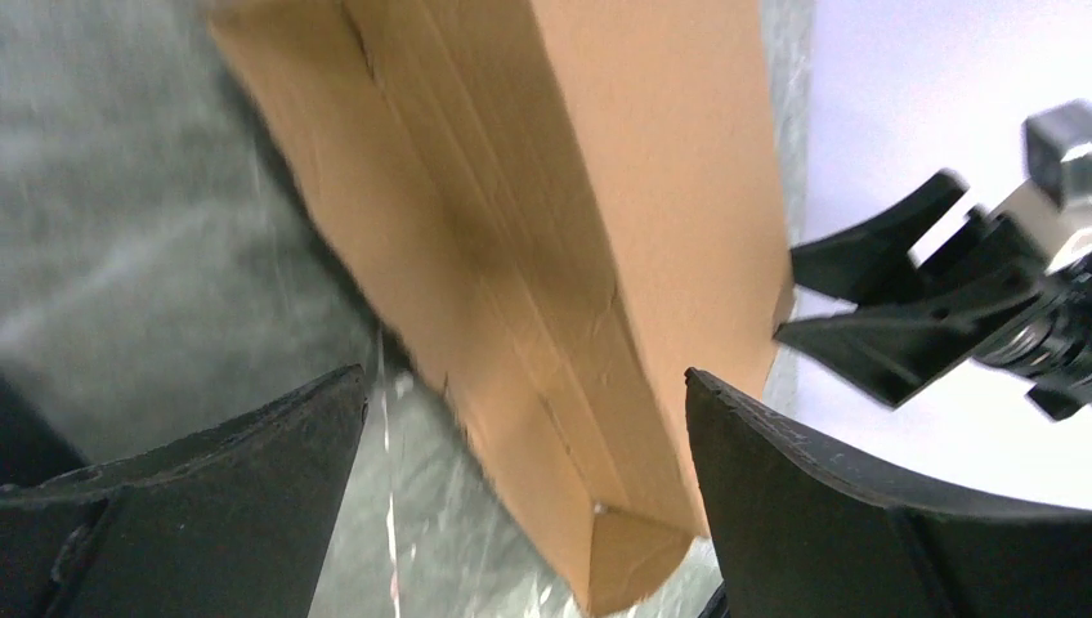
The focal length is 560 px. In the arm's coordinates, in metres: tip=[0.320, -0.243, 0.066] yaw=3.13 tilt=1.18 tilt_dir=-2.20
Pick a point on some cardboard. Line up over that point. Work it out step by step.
Cardboard: at (524, 140)
Where the gripper would land: (390, 362)
Offset right in the image: about 0.006 m
Offset up in the image: about 0.065 m
Image right, in the arm's axes = (cos(yaw), sin(yaw)) = (cos(3.13), sin(3.13)) = (-1.000, 0.012)
Image up, in the arm's axes = (-sin(yaw), cos(yaw)) = (-0.012, -1.000)
Move = offset right * image right + offset up * image up = 0.006 * (-1.000, 0.012) + 0.065 * (-0.012, -1.000) = (-0.007, -0.065) m
New position = tip + move = (0.320, -0.243) + (-0.007, -0.065) = (0.313, -0.308) m
Length of the move = sqrt((-0.007)^2 + (-0.065)^2) = 0.065 m
Lined up before moving (within 0.02 m)? 0.065 >= 0.02, so no
